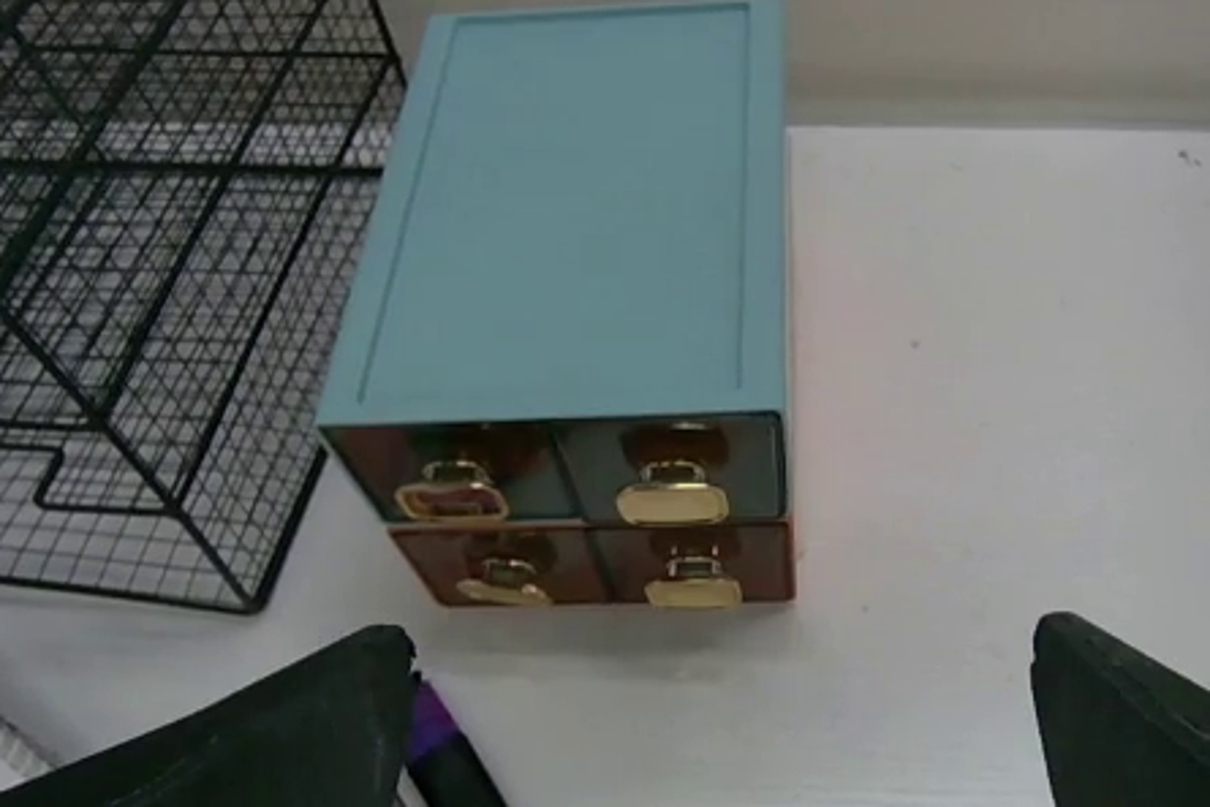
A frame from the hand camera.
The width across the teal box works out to 159 mm.
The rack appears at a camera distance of 657 mm.
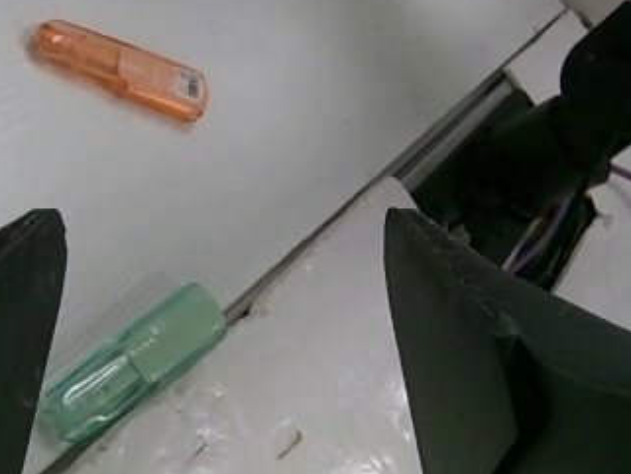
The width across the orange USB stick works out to 22 mm.
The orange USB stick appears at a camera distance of 352 mm.
